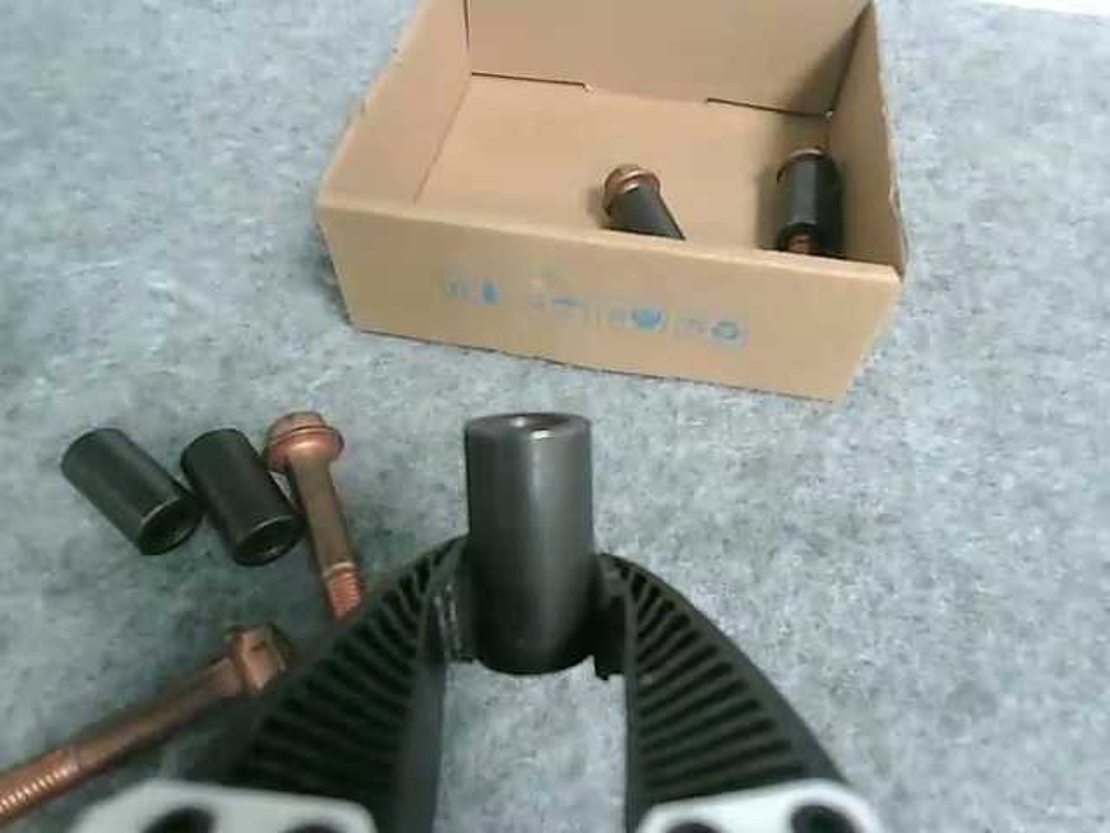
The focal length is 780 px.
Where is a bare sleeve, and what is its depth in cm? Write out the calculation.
Location: (529, 521)
Endpoints: (530, 413), (530, 674)
Size in pixels = 674 − 413 = 261 px
True size ≈ 3.8 cm
Depth = focal length × true size / size in pixels = 780 × 3.8 / 261 = 11.4 cm
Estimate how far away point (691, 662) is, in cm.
9.8
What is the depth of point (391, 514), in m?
0.20
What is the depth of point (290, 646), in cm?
18.2
